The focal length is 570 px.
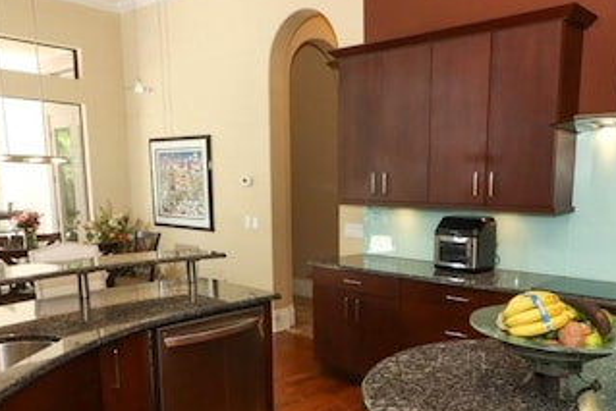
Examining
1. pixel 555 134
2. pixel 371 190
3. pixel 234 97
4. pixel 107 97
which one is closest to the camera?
pixel 555 134

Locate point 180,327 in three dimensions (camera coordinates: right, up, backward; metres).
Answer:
(-0.55, -0.54, -2.55)

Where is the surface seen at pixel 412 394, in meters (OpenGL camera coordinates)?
(0.28, -0.51, -1.46)

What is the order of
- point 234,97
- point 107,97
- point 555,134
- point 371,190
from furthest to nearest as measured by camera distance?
point 107,97 → point 234,97 → point 371,190 → point 555,134

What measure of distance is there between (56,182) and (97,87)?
1123 millimetres

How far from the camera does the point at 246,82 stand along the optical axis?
5.50m

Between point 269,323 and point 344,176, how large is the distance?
1.63m

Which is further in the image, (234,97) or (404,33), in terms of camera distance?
(234,97)

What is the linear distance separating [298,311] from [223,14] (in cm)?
309

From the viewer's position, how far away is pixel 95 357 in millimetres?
2269

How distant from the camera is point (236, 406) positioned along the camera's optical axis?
2.78 meters

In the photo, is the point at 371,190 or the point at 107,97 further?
the point at 107,97

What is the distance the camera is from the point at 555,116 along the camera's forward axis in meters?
3.11

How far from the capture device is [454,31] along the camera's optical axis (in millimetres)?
3532

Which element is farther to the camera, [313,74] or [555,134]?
[313,74]

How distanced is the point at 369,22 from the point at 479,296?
7.60ft

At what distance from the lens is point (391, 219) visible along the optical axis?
4.34 metres

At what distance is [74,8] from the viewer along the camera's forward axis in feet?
21.7

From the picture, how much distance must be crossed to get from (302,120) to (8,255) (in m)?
3.56

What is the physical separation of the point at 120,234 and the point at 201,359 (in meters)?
3.19

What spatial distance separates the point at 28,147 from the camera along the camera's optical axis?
6463 mm

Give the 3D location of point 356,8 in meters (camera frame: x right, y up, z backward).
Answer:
(0.40, 1.48, -4.55)

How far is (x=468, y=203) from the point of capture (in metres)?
3.50
